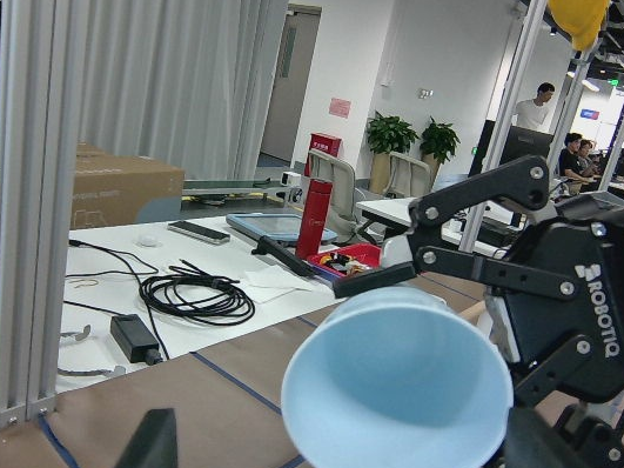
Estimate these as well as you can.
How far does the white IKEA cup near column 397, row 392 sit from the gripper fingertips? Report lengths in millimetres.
70 mm

